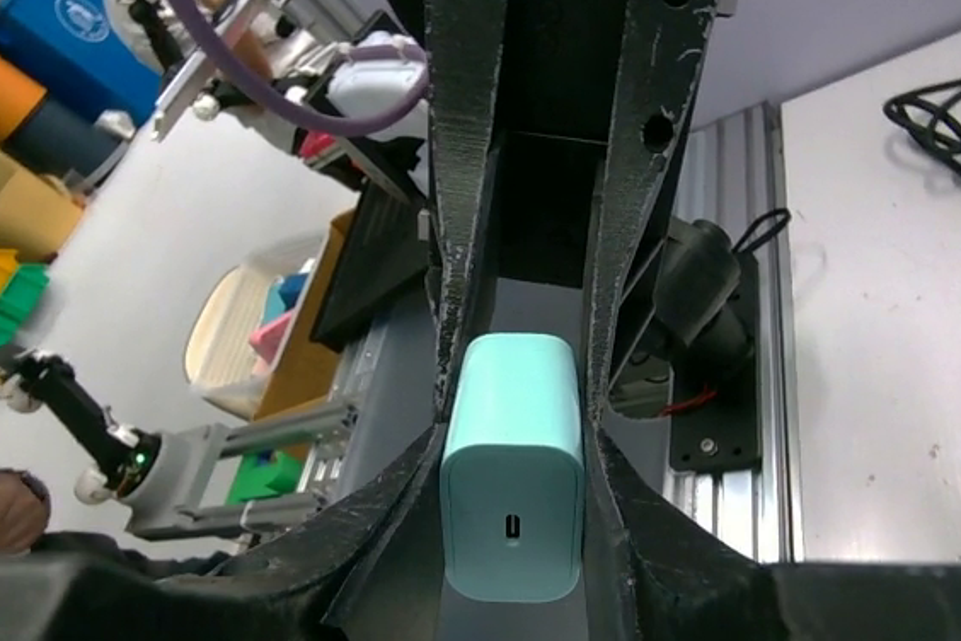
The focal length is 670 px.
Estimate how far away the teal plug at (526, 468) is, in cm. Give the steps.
True size ≈ 2.5 cm
Endpoints: (442, 468), (581, 468)
Size in the image = 581 - 442 = 139 px
Distance = focal length * true size / size in the image = 670 * 2.5 / 139 = 12.1 cm
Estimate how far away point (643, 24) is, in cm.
16.0
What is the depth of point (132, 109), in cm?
228.6
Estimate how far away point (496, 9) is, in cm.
16.3
